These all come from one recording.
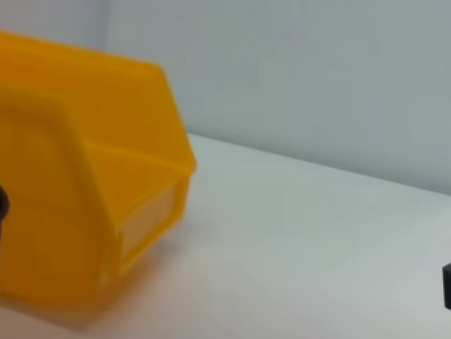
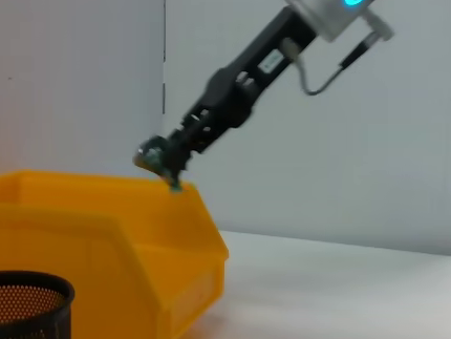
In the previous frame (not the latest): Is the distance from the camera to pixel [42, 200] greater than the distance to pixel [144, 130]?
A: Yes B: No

B

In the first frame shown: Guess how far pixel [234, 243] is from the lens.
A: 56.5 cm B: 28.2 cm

A

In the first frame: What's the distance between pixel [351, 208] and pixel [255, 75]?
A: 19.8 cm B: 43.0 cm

A

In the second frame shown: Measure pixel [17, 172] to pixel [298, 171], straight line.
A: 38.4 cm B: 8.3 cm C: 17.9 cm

A

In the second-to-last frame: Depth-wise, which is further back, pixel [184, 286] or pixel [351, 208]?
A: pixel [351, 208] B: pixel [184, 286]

A

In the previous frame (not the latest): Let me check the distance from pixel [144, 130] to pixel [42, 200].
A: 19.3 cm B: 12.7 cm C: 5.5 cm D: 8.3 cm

B

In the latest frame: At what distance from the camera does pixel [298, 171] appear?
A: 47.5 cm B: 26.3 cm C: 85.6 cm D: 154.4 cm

C

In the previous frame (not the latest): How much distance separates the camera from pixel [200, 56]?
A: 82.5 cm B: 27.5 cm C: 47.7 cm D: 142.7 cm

A

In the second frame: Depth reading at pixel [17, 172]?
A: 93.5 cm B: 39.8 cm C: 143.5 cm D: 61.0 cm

D

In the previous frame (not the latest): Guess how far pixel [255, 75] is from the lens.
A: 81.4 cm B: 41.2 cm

A

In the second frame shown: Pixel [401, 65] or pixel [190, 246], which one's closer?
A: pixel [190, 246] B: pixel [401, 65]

A

